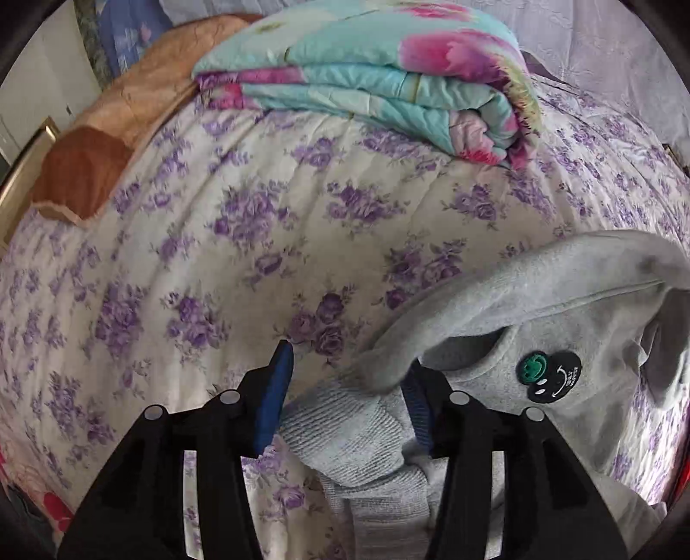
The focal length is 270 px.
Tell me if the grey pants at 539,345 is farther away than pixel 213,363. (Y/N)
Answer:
N
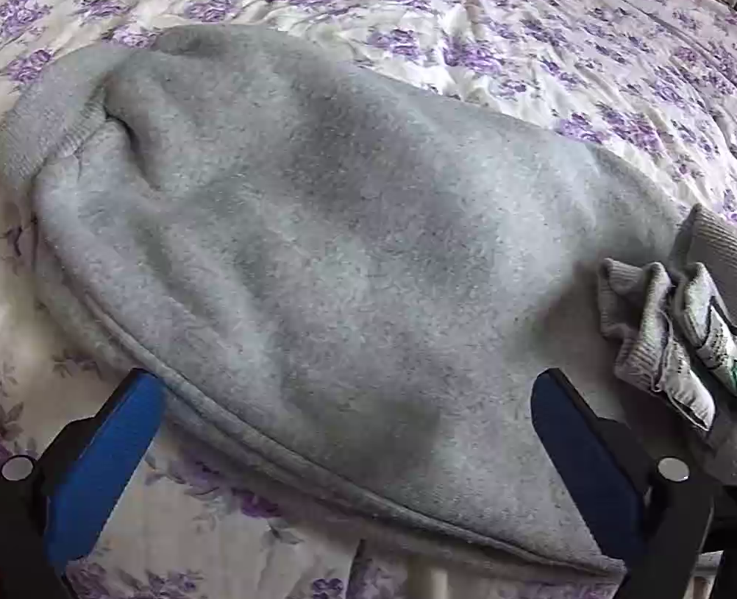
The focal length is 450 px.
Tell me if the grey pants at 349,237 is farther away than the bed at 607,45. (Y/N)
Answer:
N
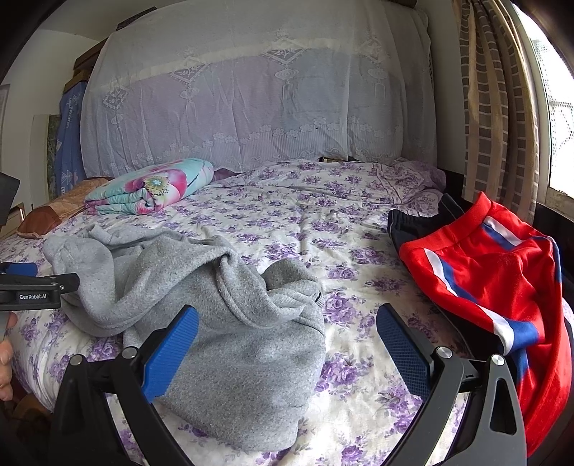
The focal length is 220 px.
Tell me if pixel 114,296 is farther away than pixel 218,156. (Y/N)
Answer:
N
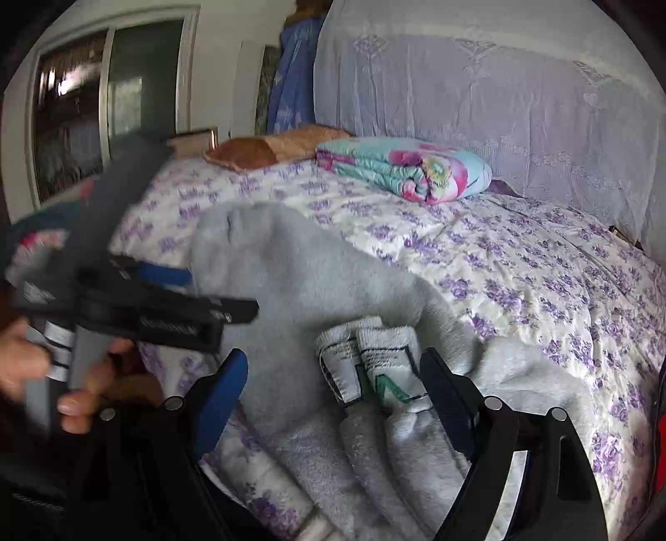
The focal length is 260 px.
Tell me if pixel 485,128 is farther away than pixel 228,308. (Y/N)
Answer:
Y
